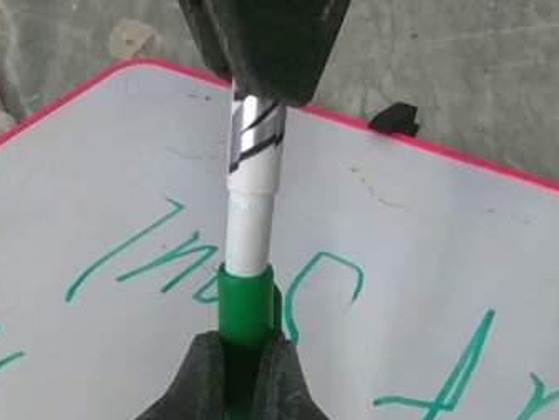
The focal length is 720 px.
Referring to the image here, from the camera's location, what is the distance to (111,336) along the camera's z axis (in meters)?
0.29

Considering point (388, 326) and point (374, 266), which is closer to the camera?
point (388, 326)

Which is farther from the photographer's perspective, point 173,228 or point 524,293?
point 173,228

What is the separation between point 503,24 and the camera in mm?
431

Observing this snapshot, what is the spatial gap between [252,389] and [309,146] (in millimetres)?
285

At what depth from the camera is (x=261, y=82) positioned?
0.391 feet

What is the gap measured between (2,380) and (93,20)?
0.34 metres

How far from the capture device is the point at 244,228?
131 mm

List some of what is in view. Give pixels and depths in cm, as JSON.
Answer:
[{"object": "green cap", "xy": [246, 306], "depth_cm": 13.5}, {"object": "marker", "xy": [251, 208], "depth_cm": 13.0}]

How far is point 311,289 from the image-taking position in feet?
1.00

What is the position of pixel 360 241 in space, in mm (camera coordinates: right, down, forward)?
(37, 15, 326)

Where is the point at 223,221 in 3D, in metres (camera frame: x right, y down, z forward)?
(-0.027, 0.006, 0.341)

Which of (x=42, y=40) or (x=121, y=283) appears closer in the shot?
(x=121, y=283)

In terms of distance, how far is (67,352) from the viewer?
283 mm

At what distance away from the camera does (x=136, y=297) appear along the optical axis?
305mm

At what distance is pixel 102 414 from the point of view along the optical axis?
25.9cm

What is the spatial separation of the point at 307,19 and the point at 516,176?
0.27 m

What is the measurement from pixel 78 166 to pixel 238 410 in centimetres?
30.3
